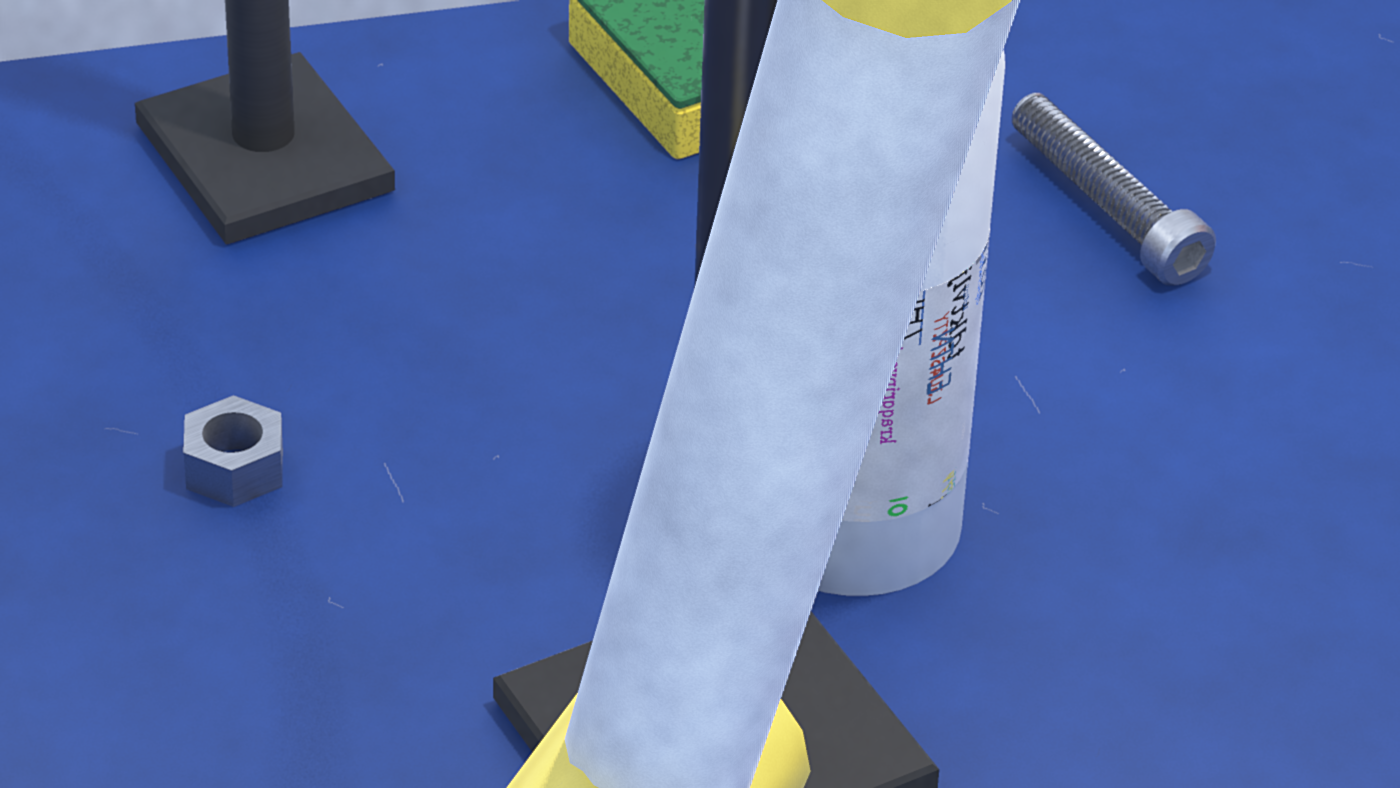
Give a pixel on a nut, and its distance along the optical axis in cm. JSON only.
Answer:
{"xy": [233, 433], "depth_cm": 174.8}

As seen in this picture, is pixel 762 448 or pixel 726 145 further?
pixel 726 145

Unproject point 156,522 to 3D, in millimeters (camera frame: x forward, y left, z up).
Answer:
(1721, 216, -51)

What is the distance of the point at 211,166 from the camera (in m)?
1.866

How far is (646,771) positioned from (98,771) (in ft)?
1.177

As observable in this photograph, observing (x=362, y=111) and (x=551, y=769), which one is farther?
(x=362, y=111)

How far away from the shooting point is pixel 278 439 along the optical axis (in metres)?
1.729

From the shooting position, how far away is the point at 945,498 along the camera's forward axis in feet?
5.538

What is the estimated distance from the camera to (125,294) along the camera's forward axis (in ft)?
5.985

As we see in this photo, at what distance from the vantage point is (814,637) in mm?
1662

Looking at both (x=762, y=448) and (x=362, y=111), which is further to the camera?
(x=362, y=111)

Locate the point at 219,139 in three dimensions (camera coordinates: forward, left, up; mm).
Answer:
(1880, 209, 111)

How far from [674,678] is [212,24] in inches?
44.31

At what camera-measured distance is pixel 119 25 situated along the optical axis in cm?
234.0

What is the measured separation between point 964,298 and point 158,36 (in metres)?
0.844

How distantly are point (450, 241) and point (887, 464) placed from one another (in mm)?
284

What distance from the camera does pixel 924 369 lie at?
1629 millimetres

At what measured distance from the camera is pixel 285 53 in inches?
72.72
